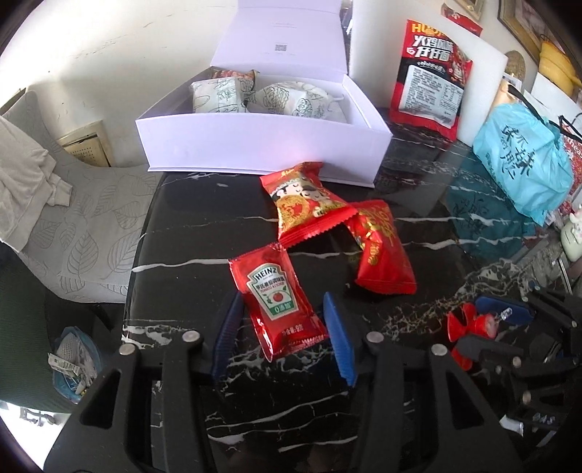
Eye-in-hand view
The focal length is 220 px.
Q1. The white box at <178, 138> and the red Heinz ketchup packet at <286, 322>: which is further from the camera?
A1. the white box

Q2. Does a 0.67 inches opening suffice to grasp the red Heinz ketchup packet at <286, 322> across its width?
A2. no

Q3. How far is the white box at <178, 138> located from the red Heinz ketchup packet at <286, 322>? A rough figure will do.
A3. 7 inches

